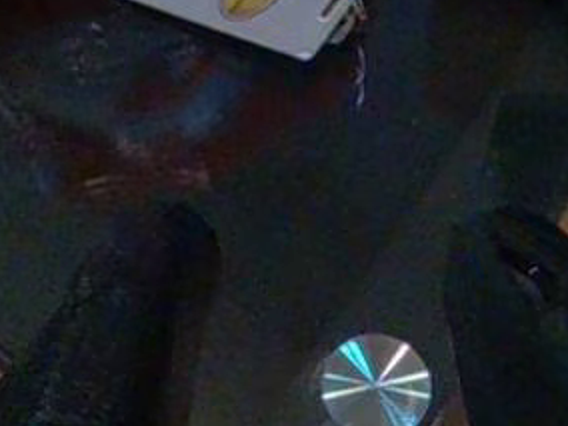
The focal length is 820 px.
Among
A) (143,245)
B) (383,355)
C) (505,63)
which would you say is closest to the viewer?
(143,245)

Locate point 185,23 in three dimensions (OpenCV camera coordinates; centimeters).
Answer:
(-3.5, -6.6, 28.0)

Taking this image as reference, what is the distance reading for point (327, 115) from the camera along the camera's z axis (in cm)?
25.8

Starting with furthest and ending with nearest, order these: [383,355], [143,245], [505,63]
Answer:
1. [505,63]
2. [383,355]
3. [143,245]

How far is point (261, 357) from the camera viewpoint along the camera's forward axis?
0.740 feet

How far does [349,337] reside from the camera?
0.743ft

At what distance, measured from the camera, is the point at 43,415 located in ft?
0.207

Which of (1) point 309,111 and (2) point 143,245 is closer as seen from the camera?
(2) point 143,245

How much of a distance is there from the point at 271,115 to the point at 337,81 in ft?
0.082

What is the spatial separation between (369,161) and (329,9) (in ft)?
0.183

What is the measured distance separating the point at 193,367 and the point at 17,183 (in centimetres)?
19.1

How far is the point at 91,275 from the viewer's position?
0.080 metres

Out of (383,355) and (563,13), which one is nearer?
(383,355)

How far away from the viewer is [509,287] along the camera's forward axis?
0.085 metres

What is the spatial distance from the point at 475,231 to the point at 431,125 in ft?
0.535

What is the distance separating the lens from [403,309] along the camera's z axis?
0.229m

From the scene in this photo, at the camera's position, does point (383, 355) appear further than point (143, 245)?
Yes

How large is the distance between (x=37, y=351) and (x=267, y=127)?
0.631 feet

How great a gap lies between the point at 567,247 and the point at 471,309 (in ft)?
0.047

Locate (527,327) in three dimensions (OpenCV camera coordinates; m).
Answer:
(0.023, 0.011, 0.078)

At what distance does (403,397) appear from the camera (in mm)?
219

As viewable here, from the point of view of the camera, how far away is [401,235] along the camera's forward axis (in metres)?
0.239

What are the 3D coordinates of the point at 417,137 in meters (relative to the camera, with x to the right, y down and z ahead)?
(0.042, -0.023, 0.253)
